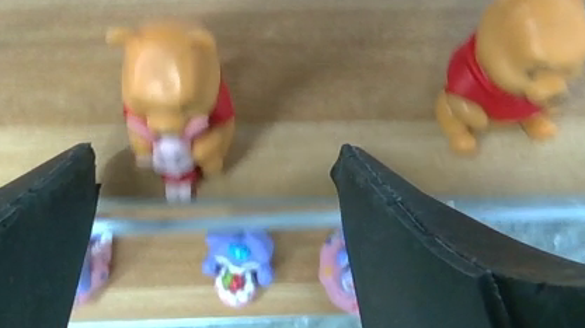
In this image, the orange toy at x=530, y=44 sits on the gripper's right.
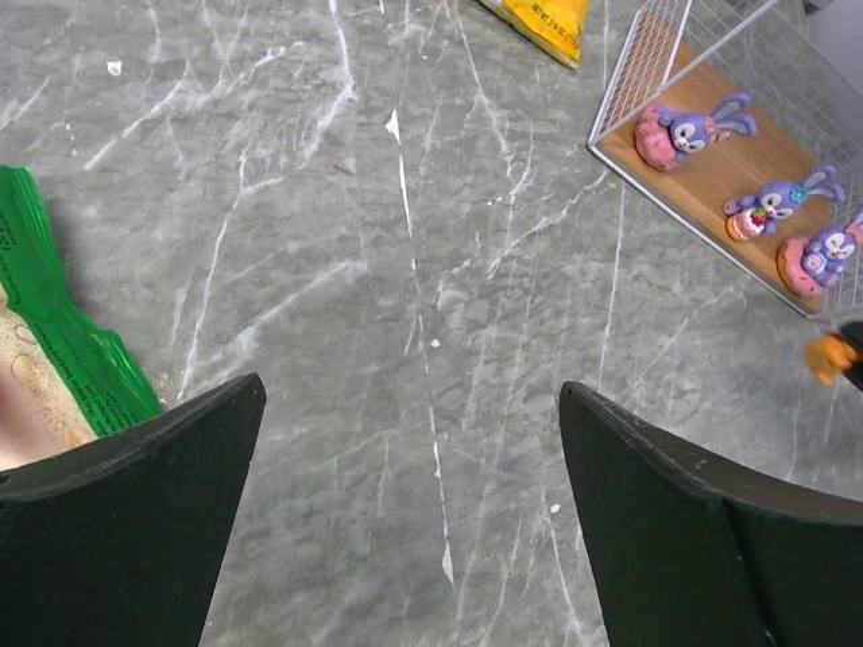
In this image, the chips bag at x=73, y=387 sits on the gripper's left.
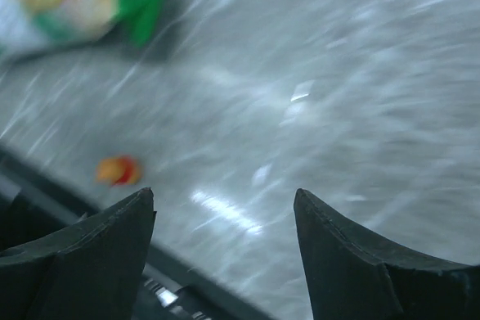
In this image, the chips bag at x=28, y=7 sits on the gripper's left.
